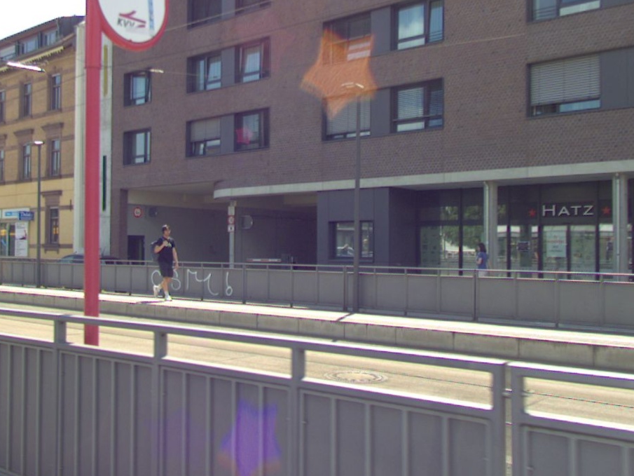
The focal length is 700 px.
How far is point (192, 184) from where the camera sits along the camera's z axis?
3180cm

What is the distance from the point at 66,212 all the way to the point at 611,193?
26595mm

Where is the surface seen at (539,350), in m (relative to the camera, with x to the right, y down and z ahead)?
(3.12, 1.56, 10.60)

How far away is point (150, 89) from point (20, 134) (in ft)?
38.9

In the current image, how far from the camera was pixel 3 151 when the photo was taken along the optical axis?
41.0 m

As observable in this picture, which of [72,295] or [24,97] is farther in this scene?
[24,97]

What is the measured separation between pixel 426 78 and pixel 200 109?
1096 centimetres

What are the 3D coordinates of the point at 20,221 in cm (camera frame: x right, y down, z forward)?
(-1769, -91, 3973)

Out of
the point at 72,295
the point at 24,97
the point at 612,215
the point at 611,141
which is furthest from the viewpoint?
the point at 24,97

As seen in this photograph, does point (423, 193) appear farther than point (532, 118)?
Yes

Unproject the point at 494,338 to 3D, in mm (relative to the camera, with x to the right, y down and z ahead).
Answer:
(2593, 1443, 10927)

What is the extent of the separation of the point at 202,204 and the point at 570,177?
71.3ft

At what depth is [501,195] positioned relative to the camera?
83.4ft

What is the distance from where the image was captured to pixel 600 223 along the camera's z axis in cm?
2369

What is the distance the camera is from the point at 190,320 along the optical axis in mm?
14612

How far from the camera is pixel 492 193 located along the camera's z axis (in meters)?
23.7

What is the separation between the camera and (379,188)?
84.6 ft

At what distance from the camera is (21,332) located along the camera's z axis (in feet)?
39.1

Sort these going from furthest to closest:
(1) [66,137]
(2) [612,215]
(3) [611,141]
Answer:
(1) [66,137] → (2) [612,215] → (3) [611,141]

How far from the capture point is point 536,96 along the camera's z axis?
2286cm

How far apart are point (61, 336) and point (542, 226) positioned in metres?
17.8

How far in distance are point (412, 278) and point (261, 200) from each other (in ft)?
68.5
